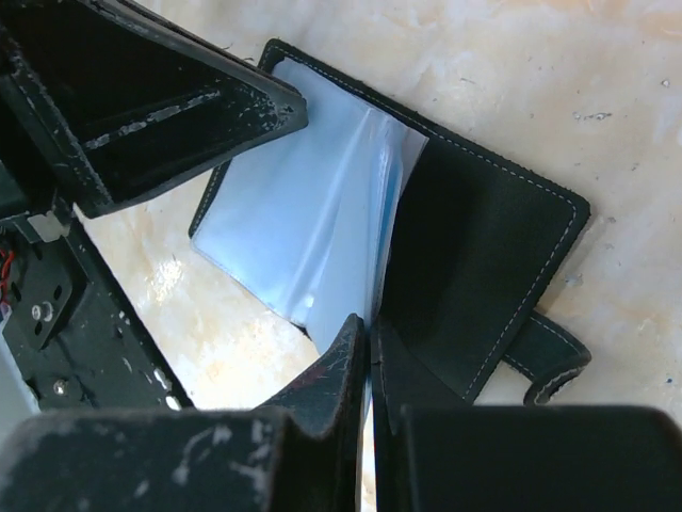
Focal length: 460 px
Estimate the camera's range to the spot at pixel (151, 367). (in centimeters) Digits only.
27.1
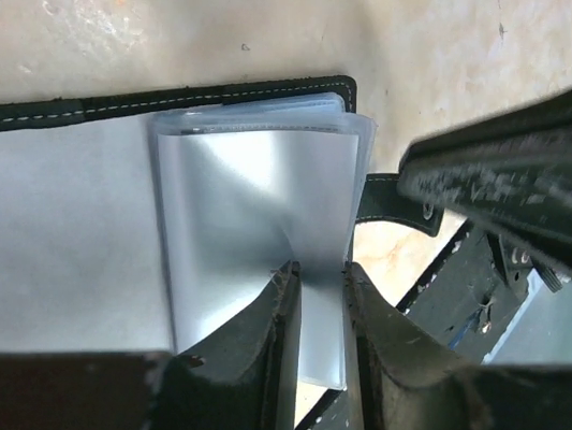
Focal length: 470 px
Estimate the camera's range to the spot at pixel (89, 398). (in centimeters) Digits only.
3.6
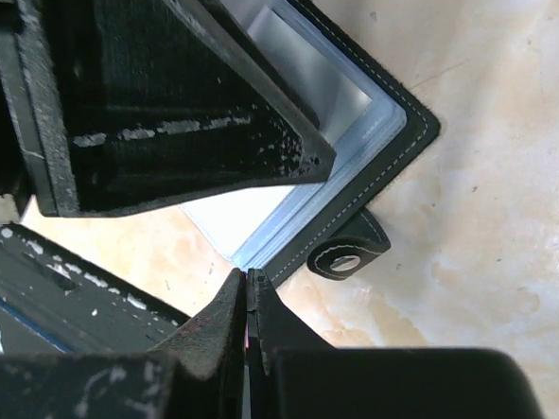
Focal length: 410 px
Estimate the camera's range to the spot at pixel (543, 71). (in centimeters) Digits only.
13.2
